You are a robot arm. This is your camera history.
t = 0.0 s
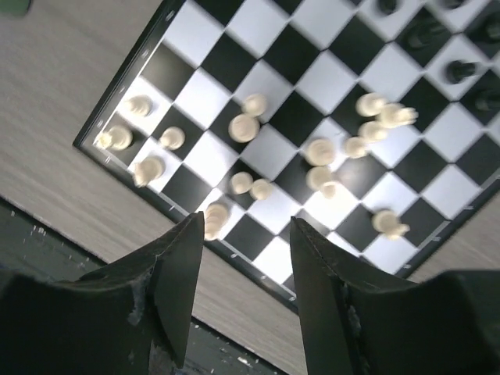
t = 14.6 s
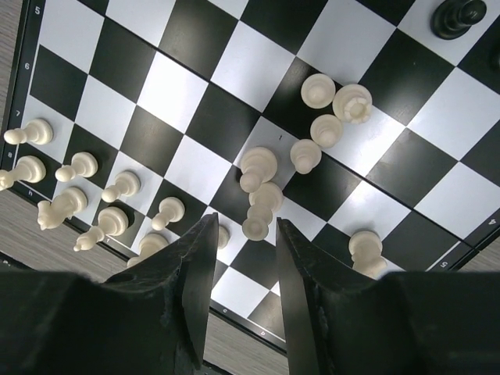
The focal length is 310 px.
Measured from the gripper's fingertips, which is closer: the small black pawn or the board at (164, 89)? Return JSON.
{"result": "board"}
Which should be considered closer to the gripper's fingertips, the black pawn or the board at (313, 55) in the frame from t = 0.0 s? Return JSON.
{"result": "board"}
